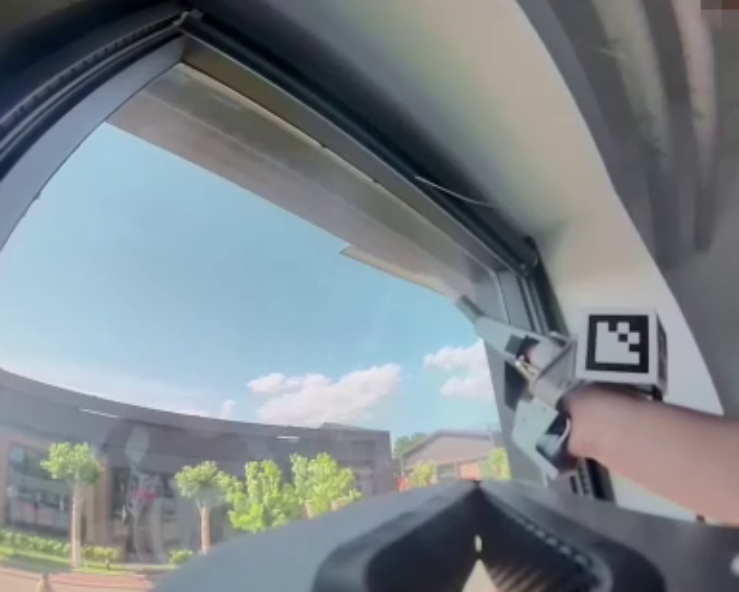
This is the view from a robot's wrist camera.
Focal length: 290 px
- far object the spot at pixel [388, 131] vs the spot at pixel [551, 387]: The spot at pixel [388, 131].
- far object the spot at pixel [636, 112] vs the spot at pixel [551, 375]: The spot at pixel [636, 112].
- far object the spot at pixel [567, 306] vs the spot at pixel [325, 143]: The spot at pixel [567, 306].
